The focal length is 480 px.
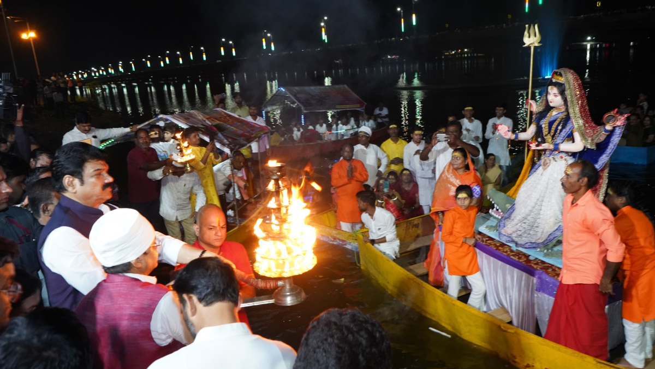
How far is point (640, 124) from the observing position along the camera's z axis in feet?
39.9

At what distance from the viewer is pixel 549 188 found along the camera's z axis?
5.02 meters

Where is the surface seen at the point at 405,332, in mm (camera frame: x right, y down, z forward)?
(900, 1693, 5480)

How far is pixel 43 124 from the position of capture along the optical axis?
2225cm

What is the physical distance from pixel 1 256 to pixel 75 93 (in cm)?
3833

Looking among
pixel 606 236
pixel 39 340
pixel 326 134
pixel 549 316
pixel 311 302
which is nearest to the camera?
pixel 39 340

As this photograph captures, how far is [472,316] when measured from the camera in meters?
4.88

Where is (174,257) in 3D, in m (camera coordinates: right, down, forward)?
(-0.97, 0.46, 3.02)

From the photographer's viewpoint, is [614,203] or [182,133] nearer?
[614,203]

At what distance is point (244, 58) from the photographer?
64625 mm

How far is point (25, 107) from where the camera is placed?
895 inches

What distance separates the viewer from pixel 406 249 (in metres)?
7.18

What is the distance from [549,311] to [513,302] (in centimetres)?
57

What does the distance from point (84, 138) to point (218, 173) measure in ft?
7.61

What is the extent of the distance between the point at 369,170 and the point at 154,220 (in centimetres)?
381

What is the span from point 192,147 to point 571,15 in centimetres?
6349

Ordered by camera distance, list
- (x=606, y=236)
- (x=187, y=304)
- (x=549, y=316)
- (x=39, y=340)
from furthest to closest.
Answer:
(x=549, y=316) → (x=606, y=236) → (x=187, y=304) → (x=39, y=340)

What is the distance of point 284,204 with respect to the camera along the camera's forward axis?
2646mm

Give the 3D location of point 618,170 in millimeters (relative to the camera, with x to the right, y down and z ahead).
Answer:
(7531, -353, 12336)

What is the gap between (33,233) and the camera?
159 inches

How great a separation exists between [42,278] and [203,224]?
1427mm

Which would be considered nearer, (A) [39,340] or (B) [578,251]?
(A) [39,340]

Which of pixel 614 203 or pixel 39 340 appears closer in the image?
pixel 39 340
